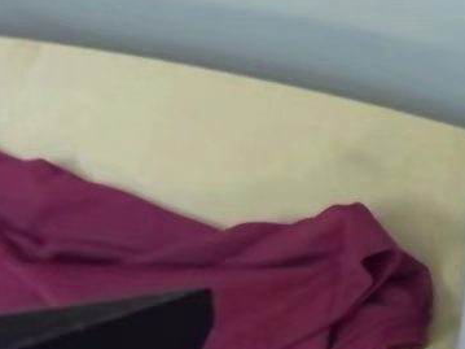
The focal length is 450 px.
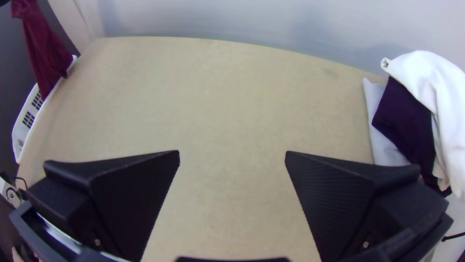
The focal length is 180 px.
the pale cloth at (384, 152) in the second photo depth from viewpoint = 22 cm
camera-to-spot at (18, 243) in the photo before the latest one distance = 27 cm
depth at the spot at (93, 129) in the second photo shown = 33 cm
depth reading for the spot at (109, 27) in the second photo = 65 cm
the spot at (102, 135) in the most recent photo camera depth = 32 cm
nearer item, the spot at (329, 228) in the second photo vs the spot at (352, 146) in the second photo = the spot at (329, 228) in the second photo
